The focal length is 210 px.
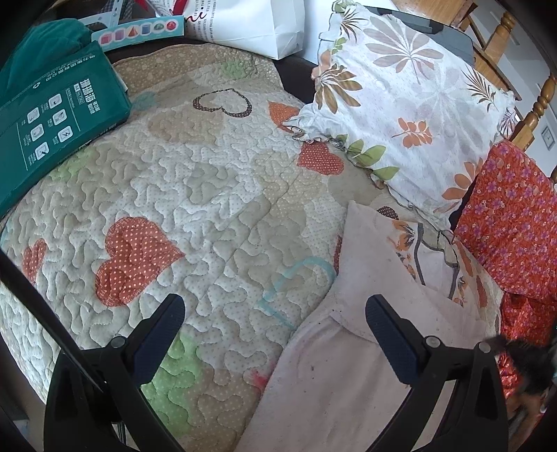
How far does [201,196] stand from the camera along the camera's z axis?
229 millimetres

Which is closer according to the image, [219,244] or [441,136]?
[219,244]

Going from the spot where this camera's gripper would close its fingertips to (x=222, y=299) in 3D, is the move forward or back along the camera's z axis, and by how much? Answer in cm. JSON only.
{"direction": "forward", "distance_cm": 5.5}

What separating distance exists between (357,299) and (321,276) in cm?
5.0

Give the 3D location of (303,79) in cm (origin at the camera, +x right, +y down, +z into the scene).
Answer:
(6.8, -38.1, 42.7)

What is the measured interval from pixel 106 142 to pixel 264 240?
0.252 m

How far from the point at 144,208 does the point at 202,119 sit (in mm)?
180

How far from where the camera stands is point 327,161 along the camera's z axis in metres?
0.346

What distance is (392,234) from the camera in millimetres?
303

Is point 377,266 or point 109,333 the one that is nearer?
point 109,333

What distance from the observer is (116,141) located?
0.206 metres

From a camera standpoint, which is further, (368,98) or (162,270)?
(368,98)

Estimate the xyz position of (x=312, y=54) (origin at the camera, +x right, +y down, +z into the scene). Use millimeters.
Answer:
(107, -517, 453)

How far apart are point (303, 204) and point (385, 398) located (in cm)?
27.3

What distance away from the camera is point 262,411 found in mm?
137

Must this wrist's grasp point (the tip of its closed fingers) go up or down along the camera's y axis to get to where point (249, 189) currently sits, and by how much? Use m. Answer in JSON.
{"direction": "up", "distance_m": 0.086}

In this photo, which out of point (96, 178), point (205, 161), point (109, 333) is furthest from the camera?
point (205, 161)

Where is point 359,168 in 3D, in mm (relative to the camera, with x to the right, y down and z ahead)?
(159, -122, 370)

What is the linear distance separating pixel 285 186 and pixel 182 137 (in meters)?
0.161

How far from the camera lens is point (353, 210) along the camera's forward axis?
29.2 cm

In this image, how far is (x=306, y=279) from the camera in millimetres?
232

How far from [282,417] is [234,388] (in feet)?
0.175

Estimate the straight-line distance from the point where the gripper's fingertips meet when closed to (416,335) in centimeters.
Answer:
8.7

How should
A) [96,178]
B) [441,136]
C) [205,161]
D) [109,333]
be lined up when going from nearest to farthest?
[109,333] < [96,178] < [205,161] < [441,136]

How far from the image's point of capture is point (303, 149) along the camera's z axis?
0.339m

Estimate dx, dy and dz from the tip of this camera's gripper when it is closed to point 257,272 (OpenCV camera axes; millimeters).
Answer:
(-18, 5, 84)

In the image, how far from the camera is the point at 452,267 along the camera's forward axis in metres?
0.334
